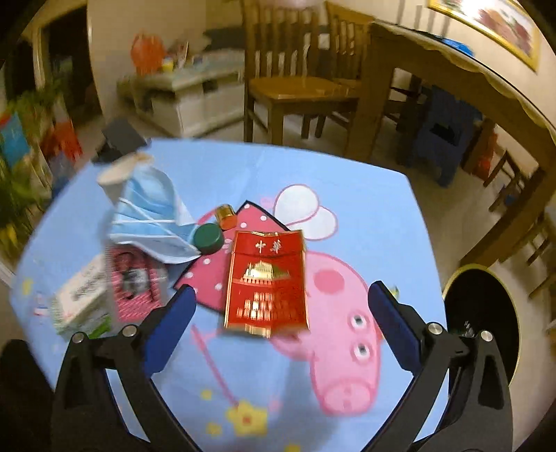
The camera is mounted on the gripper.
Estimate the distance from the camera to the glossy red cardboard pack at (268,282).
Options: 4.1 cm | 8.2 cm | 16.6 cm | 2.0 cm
16.6 cm
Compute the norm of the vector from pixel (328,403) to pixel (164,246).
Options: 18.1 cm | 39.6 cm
18.1 cm
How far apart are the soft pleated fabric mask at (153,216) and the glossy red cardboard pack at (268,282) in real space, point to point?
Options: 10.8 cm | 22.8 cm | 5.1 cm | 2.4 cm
10.8 cm
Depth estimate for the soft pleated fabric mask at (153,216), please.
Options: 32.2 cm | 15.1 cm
15.1 cm
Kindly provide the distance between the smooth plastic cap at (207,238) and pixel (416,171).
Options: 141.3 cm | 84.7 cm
141.3 cm
